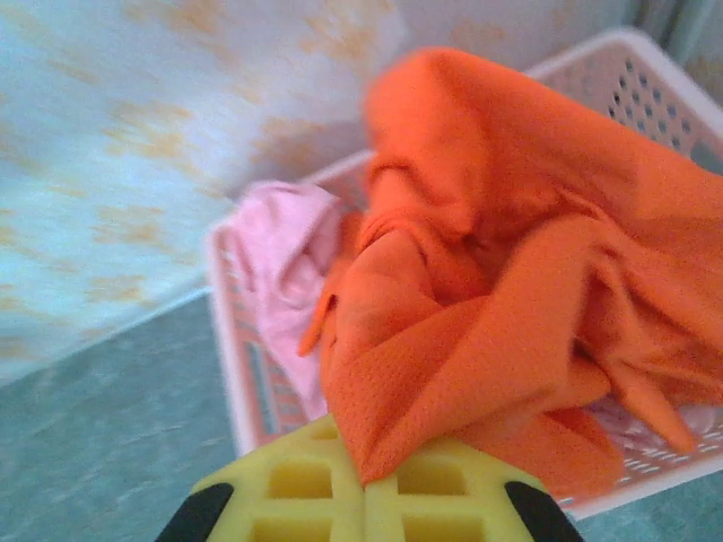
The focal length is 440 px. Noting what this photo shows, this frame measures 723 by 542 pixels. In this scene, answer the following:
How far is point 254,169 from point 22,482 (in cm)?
36.1

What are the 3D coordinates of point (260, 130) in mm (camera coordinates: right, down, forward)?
(-73, -95, 306)

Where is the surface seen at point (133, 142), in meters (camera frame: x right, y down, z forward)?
(-0.149, -0.080, 0.282)

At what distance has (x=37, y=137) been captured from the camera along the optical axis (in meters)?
0.26

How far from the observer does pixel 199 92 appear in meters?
0.27

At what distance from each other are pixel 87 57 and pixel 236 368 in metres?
0.20

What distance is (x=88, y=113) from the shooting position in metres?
0.26

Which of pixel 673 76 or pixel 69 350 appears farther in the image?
pixel 69 350

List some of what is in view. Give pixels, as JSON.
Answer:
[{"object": "orange t-shirt", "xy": [497, 294]}]

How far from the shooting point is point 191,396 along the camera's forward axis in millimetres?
383

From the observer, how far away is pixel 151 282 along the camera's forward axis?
1.351ft

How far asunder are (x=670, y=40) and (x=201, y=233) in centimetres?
38.1

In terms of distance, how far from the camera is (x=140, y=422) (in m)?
0.39

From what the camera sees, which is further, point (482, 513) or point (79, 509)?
point (79, 509)

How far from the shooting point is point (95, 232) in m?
0.34

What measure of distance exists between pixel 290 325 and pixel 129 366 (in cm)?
20.8

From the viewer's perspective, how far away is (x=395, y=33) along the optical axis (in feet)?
0.90

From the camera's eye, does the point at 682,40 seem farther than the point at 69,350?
No
